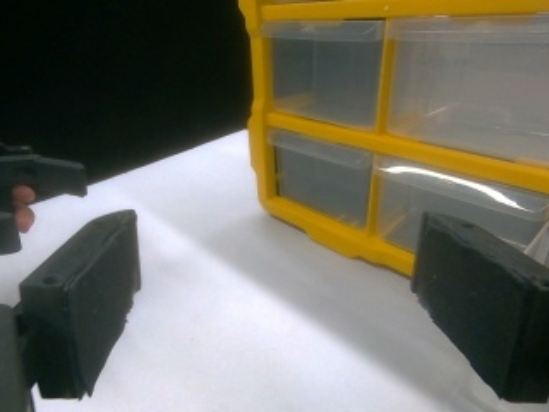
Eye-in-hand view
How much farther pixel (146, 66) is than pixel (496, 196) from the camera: 29 centimeters.
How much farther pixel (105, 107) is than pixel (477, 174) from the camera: 27 centimeters.
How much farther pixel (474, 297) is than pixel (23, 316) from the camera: 2 centimeters.
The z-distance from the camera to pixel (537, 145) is 23 centimeters.
